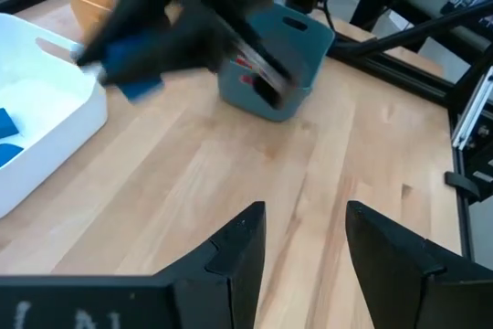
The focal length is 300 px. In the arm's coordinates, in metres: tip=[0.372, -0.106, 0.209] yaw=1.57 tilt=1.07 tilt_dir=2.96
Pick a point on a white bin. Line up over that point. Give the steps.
White bin: at (51, 96)
Where the gripper would land: below the picture
Error right in the picture ~ -0.237 m
Error up in the picture ~ 0.244 m
Picture right, in the arm's axes = (cos(yaw), sin(yaw)) = (cos(1.57), sin(1.57)) = (0.001, 1.000)
Picture up, in the arm's axes = (-sin(yaw), cos(yaw)) = (-1.000, 0.001)
Move = error right * picture right + error up * picture up = -0.237 * (0.001, 1.000) + 0.244 * (-1.000, 0.001) = (-0.244, -0.237) m
New position = tip + move = (0.372, -0.106) + (-0.244, -0.237) = (0.128, -0.343) m
Length of the move = sqrt((-0.244)**2 + (-0.237)**2) = 0.340 m
Lined up already (within 0.02 m)? 0.340 >= 0.02, so no
